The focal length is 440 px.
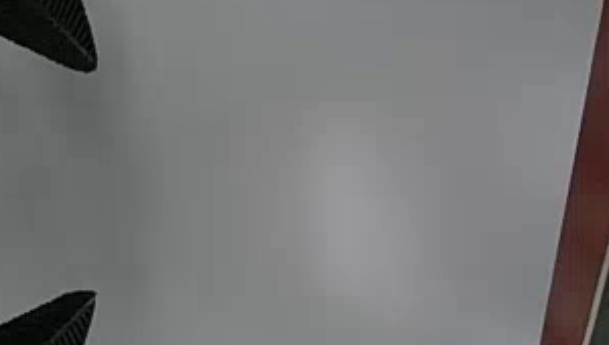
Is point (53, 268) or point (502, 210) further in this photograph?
point (502, 210)

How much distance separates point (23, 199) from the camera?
0.200m

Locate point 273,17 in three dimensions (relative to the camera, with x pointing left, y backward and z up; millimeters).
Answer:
(18, -246, 87)

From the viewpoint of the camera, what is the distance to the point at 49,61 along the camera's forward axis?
0.190 m

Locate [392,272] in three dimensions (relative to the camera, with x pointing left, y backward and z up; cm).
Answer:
(-7.4, -37.7, -8.5)

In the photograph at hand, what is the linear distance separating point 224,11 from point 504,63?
252 mm

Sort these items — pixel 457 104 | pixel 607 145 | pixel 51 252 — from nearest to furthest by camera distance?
pixel 51 252 → pixel 457 104 → pixel 607 145

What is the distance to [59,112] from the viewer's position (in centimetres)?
19.8

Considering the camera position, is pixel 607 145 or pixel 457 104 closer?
pixel 457 104

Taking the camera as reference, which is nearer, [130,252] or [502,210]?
[130,252]

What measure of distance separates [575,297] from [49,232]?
3228 millimetres

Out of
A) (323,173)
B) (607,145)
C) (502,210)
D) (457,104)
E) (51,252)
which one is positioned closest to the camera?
(51,252)

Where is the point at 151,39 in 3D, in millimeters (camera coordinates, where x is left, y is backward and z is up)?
(76, -213, 66)

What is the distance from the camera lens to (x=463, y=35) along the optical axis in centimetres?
33.8

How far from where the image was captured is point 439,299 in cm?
42.9

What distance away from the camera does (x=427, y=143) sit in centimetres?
35.1

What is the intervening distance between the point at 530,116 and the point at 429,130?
5.28 inches

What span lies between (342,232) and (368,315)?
3.73 inches

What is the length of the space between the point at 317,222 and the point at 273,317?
0.077 m

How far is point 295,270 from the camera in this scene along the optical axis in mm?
313

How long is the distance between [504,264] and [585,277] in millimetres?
2789

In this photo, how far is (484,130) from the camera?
38.7 centimetres

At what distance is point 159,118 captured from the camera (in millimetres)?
226
